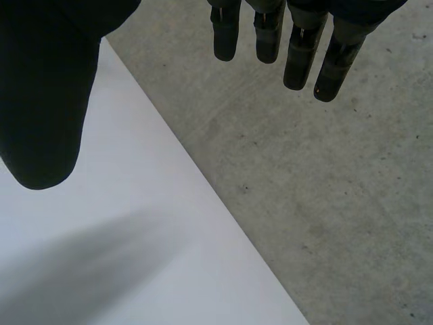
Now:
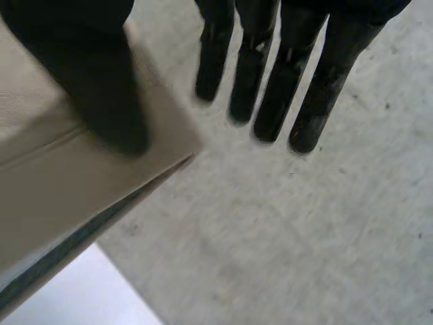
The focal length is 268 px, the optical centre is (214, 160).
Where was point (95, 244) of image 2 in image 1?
[217, 196]
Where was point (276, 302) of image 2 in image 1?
[355, 261]
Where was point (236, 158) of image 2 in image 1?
[333, 141]
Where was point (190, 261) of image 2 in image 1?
[287, 218]
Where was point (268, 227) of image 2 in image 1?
[356, 200]
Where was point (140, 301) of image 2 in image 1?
[248, 240]
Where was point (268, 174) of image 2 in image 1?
[361, 157]
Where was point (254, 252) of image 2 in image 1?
[341, 219]
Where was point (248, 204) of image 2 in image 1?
[340, 180]
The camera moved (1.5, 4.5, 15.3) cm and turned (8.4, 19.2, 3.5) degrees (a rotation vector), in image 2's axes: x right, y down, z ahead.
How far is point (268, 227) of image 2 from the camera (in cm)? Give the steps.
Match in image 1: (356, 200)
Lens distortion: small
Without the rotation = (356, 200) rotated by (-8.4, -19.2, -3.5) degrees = (260, 229)
Disparity in x = 260 - 268 = -8 px, too small to triangulate
Estimated depth ≈ 50.5 cm
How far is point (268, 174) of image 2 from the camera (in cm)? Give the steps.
Match in image 1: (361, 157)
Lens distortion: small
Without the rotation = (361, 157) rotated by (-8.4, -19.2, -3.5) degrees = (260, 189)
Disparity in y = 189 - 174 = 15 px
Pixels from centre = 189 - 160 = 29 px
Depth = (focal length · move down - pixels from centre · move ahead) / disparity = (268 · 4.5 - 29 · 15.3) / 15 = (1206 - 443.7) / 15 = 762.3 / 15 = 50.8 cm
